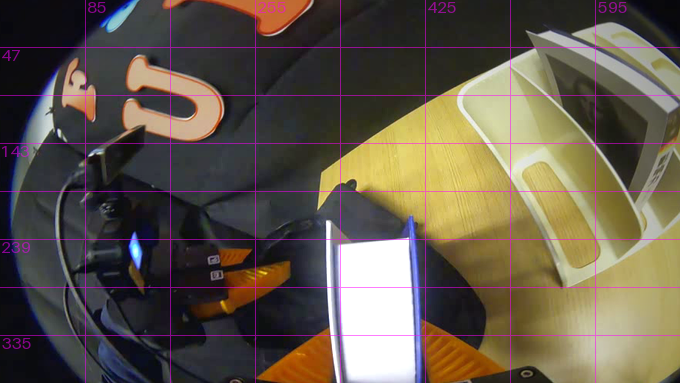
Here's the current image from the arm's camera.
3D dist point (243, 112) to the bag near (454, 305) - 0.58 m
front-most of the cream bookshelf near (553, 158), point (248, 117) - the cream bookshelf near (553, 158)
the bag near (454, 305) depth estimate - 0.27 m
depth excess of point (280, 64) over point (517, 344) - 0.20 m
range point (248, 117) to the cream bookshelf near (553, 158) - 0.60 m
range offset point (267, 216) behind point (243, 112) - 0.50 m
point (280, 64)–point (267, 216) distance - 0.74 m
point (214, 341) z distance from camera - 0.76 m
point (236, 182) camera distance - 0.78 m
